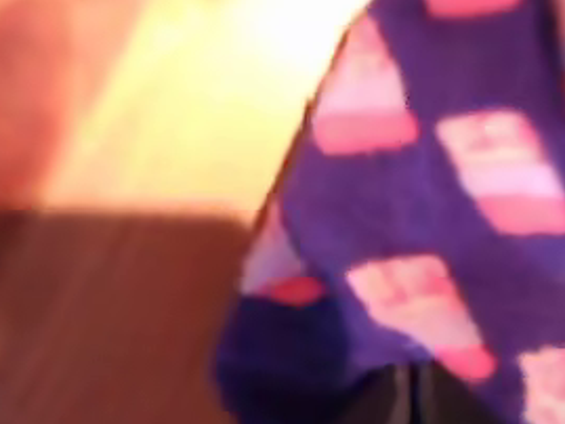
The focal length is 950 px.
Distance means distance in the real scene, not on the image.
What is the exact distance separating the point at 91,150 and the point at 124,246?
0.02 metres

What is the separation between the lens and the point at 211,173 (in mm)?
162

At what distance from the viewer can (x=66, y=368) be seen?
0.537ft

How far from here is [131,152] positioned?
162 mm

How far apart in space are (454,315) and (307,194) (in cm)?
2.7

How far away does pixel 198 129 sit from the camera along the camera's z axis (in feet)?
0.53

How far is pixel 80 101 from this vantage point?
162 millimetres

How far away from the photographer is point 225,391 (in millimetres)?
134

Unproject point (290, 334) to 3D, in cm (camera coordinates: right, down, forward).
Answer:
(0.1, 1.7, 13.2)

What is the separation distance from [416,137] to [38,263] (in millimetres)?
67

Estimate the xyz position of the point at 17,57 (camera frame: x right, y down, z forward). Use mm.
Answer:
(-43, -25, 161)

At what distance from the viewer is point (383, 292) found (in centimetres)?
13.3

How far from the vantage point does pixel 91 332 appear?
0.16 metres

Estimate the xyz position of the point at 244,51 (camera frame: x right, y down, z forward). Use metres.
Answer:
(-0.006, -0.027, 0.161)

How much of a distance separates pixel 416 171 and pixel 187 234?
0.145 feet

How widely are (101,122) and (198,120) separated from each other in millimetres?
16

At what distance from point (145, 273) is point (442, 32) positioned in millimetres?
64

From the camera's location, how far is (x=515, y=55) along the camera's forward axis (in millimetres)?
142
